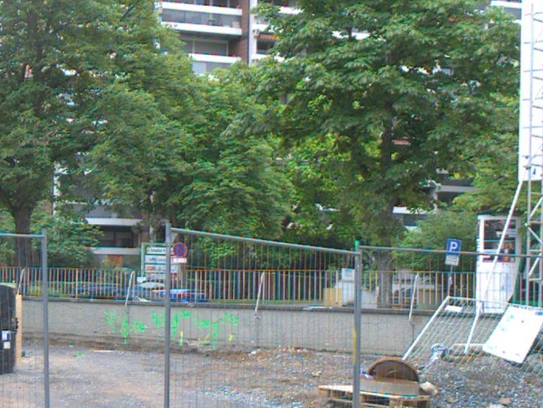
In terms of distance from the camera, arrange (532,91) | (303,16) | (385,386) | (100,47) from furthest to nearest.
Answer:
(100,47), (303,16), (532,91), (385,386)

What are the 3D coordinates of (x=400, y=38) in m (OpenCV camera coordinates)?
(2.85, -3.54, 30.01)

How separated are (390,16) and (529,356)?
11570 mm

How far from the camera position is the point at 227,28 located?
3094 inches

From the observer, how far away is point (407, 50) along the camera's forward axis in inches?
1211

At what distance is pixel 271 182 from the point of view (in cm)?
5709

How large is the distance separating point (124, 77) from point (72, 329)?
11.4 m

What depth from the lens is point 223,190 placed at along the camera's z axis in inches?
2143

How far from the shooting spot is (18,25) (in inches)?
1526

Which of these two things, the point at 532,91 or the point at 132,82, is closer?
the point at 532,91

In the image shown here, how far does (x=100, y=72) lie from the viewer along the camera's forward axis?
38839mm

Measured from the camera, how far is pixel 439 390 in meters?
17.3

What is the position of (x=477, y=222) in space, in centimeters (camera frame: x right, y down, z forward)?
(737, 65, 4826)

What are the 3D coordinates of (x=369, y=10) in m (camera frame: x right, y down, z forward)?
(2.45, -4.69, 34.10)

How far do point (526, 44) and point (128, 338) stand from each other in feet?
39.3

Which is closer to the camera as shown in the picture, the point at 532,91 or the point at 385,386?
the point at 385,386

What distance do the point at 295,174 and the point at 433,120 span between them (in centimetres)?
3591

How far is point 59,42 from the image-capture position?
128 ft

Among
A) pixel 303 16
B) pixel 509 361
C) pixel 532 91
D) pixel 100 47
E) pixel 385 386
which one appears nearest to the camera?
pixel 385 386

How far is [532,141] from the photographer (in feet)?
81.3

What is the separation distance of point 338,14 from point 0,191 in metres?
13.7

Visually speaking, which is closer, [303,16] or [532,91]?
[532,91]

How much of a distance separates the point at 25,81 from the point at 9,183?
328 centimetres
